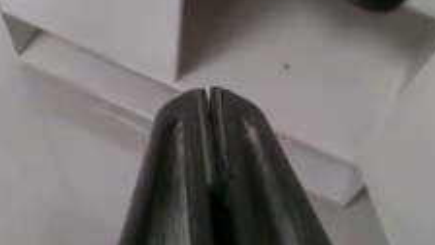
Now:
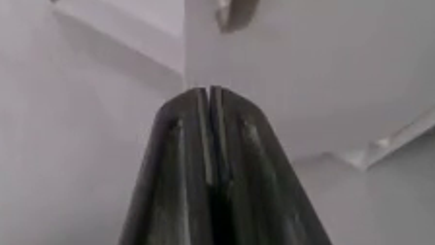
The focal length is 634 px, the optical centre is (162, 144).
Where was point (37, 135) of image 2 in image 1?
[4, 187]
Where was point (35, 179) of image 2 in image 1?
[3, 234]
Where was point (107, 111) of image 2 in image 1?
[77, 160]
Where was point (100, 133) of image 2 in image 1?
[70, 182]
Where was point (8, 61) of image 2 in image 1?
out of view
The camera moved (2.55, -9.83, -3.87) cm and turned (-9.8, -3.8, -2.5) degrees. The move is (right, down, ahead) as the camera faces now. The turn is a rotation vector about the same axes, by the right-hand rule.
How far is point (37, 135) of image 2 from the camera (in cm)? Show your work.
In image 1: (4, 187)
Lens distortion: small
Without the rotation = (4, 187) rotated by (9.8, 3.8, 2.5) degrees = (48, 72)
Shift in y = 72 − 135 = -63 px
Pixels from centre = 72 − 144 = -72 px
Depth = (focal length × move down − pixels from centre × move ahead) / shift = (634 × (-9.83) − (-72) × (-3.87)) / (-63) = (-6232.22 − 278.64) / (-63) = -6510.86 / (-63) = 103.3 cm
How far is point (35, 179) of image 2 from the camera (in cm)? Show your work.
In image 1: (3, 234)
Lens distortion: small
Without the rotation = (3, 234) rotated by (9.8, 3.8, 2.5) degrees = (47, 119)
Shift in y = 119 − 179 = -60 px
Pixels from centre = 119 − 144 = -25 px
Depth = (focal length × move down − pixels from centre × move ahead) / shift = (634 × (-9.83) − (-25) × (-3.87)) / (-60) = (-6232.22 − 96.75) / (-60) = -6328.97 / (-60) = 105.5 cm
